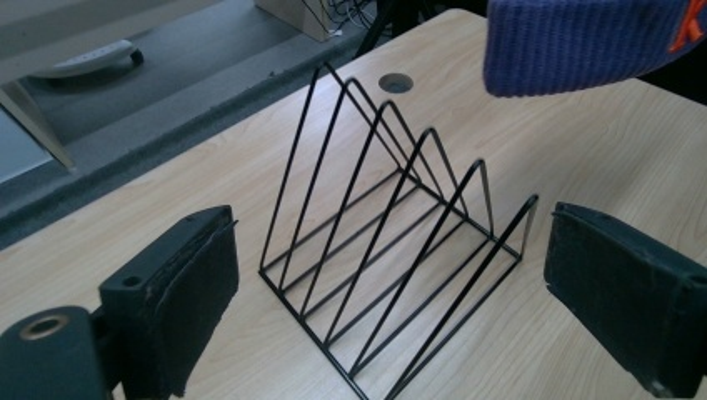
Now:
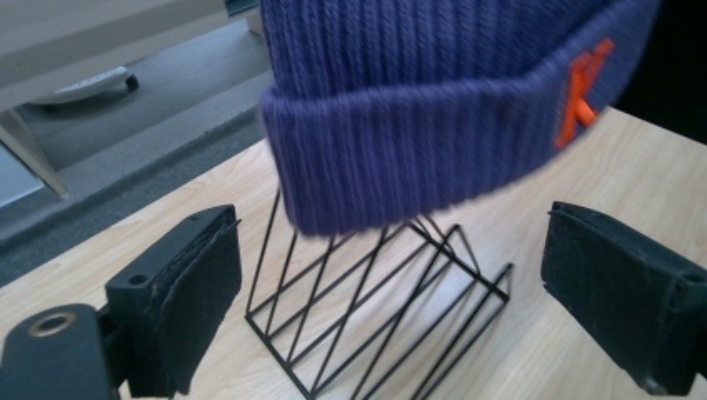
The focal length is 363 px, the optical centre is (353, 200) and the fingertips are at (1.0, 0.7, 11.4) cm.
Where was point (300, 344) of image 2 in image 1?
[314, 297]
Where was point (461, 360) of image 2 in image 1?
[472, 315]
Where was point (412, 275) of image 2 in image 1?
[424, 236]
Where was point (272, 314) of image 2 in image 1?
[285, 269]
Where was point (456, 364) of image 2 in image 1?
[467, 319]
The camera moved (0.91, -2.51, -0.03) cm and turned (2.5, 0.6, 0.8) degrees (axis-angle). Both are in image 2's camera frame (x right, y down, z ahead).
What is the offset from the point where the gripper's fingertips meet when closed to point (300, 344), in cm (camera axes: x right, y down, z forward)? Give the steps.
Same point in image 1: (314, 297)
Lens distortion: small
Corrected for the turn = (314, 297) rotated by (-2.5, -0.6, -0.8) degrees = (311, 315)
Parallax in y = 315 - 344 = -29 px
Pixels from centre = 315 - 200 = 115 px
Depth = (focal length * move down - pixels from centre * move ahead) / parallax = (363 * (-2.51) - 115 * (-0.03)) / (-29) = (-911.13 - (-3.45)) / (-29) = -907.68 / (-29) = 31.3 cm
Right of the camera = (x - centre x) * depth / focal length = (300 - 353) * 31.3 / 363 = -4.6 cm
Down from the camera = (y - centre y) * depth / focal length = (344 - 200) * 31.3 / 363 = 12.4 cm
From the fingertips = (right, down, depth) - fingertips = (-4.6, 12.4, 31.3) - (1.0, 0.7, 11.4) = (-5.6, 11.7, 19.9) cm
Would the fingertips close on that exact spot? no
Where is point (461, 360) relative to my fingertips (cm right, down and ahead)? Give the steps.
Same point in image 1: (472, 315)
Lens distortion: small
Corrected for the turn = (472, 315) rotated by (-2.5, -0.6, -0.8) degrees = (471, 331)
Parallax in y = 331 - 360 = -29 px
Pixels from centre = 331 - 200 = 131 px
Depth = (focal length * move down - pixels from centre * move ahead) / parallax = (363 * (-2.51) - 131 * (-0.03)) / (-29) = (-911.13 - (-3.93)) / (-29) = -907.2 / (-29) = 31.3 cm
Right of the camera ≈ 9.3 cm
Down from the camera ≈ 14.0 cm
From the fingertips = (right, down, depth) - fingertips = (9.3, 14.0, 31.3) - (1.0, 0.7, 11.4) = (8.3, 13.3, 19.9) cm
Would the fingertips close on that exact spot? no
